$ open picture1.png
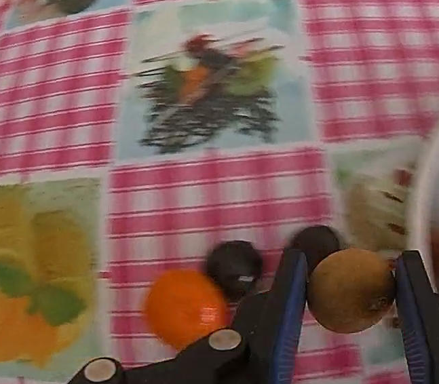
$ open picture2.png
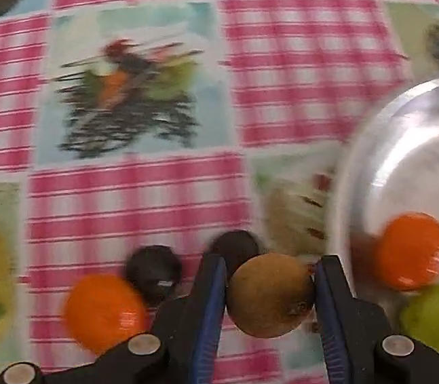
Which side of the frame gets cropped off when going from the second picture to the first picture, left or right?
right
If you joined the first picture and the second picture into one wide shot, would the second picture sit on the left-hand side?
no
